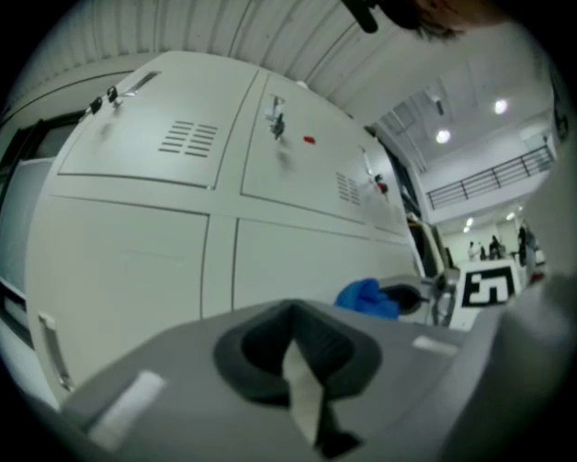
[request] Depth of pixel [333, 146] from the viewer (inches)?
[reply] around 11.4 in
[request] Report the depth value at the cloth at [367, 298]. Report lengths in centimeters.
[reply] around 14.7 cm
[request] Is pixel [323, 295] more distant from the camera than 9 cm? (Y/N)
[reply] Y
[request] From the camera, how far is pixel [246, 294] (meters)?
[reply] around 0.138 m
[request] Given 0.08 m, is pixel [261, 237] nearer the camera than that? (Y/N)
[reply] N
